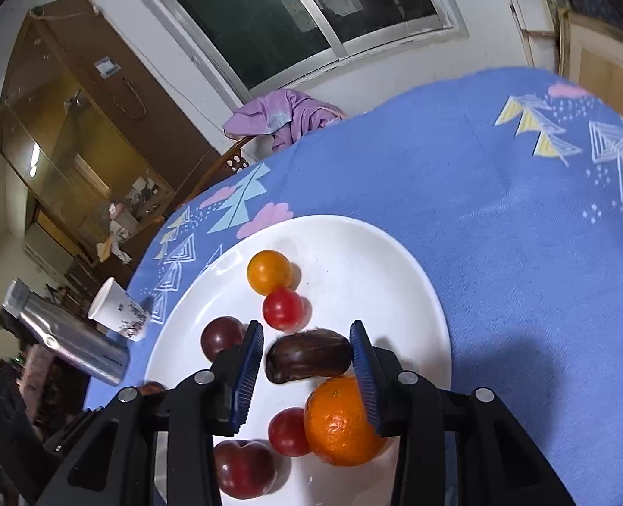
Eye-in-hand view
distance from camera to the spot at (163, 370)	0.213 m.
distance from camera to the mandarin at (339, 424)	0.092 m.
distance from camera to the dark brown oblong fruit at (309, 357)	0.113 m.
distance from camera to the spot at (280, 50)	1.022 m.
distance from camera to the spot at (259, 254)	0.207 m.
distance from camera to the spot at (396, 179)	0.247 m.
the mandarin at (339, 424) / the dark brown oblong fruit at (309, 357) distance	0.034 m.
depth reading for the spot at (449, 240)	0.178 m.
